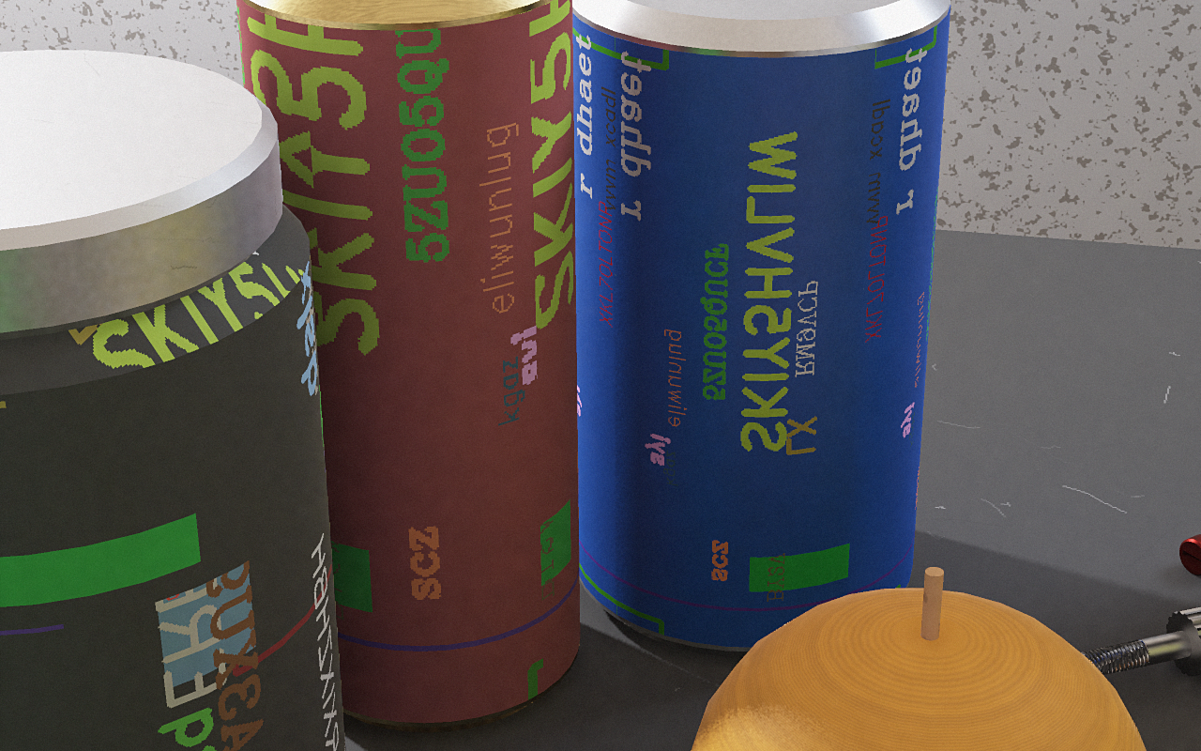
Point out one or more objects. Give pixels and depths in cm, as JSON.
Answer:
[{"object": "bolt", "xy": [1157, 648], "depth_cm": 38.8}]

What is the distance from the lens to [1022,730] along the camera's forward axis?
0.282 m

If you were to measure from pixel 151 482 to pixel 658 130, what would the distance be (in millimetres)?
113

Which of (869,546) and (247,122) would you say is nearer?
(247,122)

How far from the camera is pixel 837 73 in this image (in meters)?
0.347

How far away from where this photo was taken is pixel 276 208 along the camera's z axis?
0.301 m

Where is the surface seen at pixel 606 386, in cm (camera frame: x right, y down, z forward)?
(0.1, 0.2, 38.5)

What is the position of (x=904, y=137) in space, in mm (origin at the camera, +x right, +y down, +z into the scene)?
(51, -40, 361)

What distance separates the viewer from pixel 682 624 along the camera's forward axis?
0.395 meters

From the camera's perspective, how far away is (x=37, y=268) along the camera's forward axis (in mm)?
268

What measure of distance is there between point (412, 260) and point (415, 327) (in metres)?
0.011

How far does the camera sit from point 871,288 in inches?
14.51

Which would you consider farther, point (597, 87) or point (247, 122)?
point (597, 87)

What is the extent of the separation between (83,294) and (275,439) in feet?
0.130

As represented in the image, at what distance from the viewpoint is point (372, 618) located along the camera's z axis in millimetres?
366

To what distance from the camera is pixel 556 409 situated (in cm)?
36.2

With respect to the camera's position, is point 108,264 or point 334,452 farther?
point 334,452
